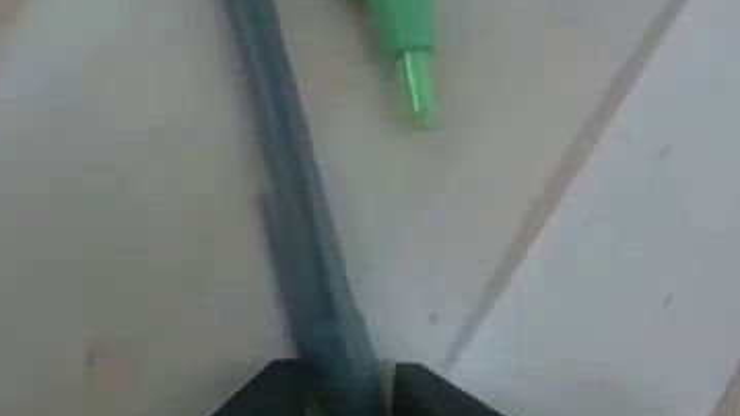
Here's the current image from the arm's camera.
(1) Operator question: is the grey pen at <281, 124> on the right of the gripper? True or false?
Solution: False.
